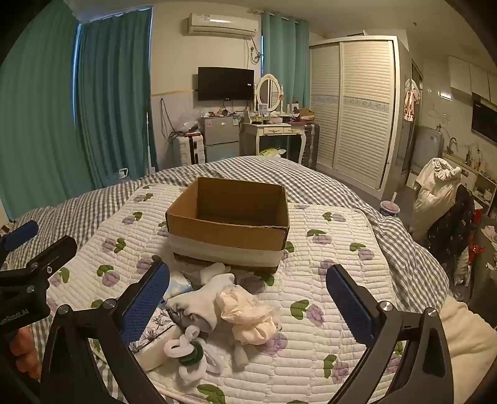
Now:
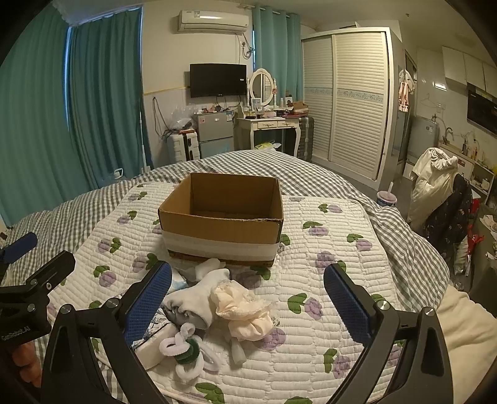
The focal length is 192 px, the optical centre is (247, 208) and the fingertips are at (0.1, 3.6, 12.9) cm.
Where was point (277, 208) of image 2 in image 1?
[283, 216]
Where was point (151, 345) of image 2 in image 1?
[155, 346]
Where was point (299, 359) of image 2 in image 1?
[299, 363]
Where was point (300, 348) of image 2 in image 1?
[301, 353]
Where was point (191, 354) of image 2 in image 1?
[195, 356]
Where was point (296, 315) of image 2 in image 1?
[298, 321]
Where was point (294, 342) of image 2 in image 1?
[295, 347]
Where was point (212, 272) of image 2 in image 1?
[217, 276]
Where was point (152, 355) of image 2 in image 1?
[156, 356]
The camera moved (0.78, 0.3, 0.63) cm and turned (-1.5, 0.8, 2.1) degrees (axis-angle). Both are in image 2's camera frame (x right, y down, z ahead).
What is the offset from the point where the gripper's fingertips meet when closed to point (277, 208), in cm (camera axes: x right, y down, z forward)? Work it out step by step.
In image 1: (283, 216)
Lens distortion: small
Corrected for the turn = (283, 216) rotated by (1.5, -0.8, -2.1) degrees = (280, 210)
Parallax in x = 280 - 277 = 3 px, too small to triangulate
Depth by eye: about 38.4 cm
Right of the camera = (x - centre x) * depth / focal length = (277 - 247) * 38.4 / 192 = 6.0 cm
Down from the camera = (y - centre y) * depth / focal length = (208 - 208) * 38.4 / 192 = 0.0 cm
From the fingertips = (right, down, depth) - fingertips = (6.0, 0.0, 38.4) - (0.1, 3.6, 12.9) = (5.9, -3.6, 25.5) cm
Between the fingers? no
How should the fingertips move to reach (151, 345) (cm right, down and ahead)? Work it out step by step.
In image 1: (155, 346)
Lens distortion: too large to triangulate
Depth by eye: about 16.5 cm
Right of the camera: about -11.6 cm
Down from the camera: about 16.6 cm
From the fingertips = (right, down, depth) - fingertips = (-11.6, 16.6, 16.5) - (0.1, 3.6, 12.9) = (-11.7, 13.0, 3.6) cm
Between the fingers? no
